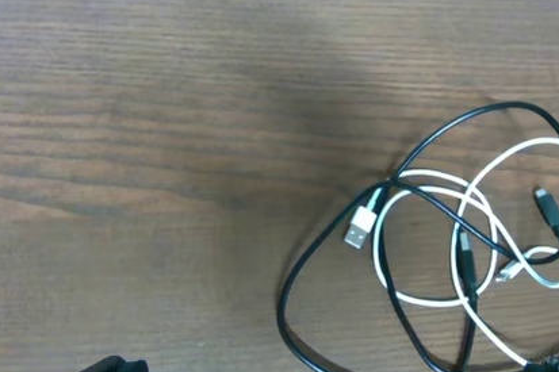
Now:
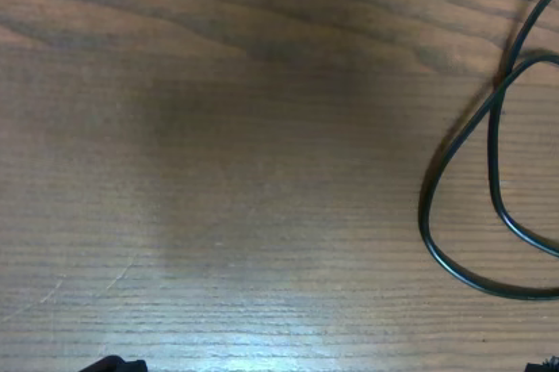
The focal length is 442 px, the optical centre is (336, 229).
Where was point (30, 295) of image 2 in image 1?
out of view
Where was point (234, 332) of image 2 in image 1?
out of view
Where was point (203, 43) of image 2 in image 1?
[188, 202]
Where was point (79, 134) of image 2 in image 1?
[101, 272]
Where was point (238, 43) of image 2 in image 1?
[212, 199]
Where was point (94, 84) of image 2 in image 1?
[113, 237]
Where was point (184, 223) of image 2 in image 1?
[175, 330]
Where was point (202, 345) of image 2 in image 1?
out of view
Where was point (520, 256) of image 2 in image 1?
[449, 334]
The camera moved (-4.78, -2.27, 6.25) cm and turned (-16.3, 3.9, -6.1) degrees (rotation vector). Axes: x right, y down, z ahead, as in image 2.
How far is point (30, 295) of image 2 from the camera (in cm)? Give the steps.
Match in image 1: out of view, so can't triangulate
Depth ≈ 18.1 cm
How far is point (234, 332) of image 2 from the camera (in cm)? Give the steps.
Match in image 1: out of view, so can't triangulate
Depth ≈ 20.0 cm
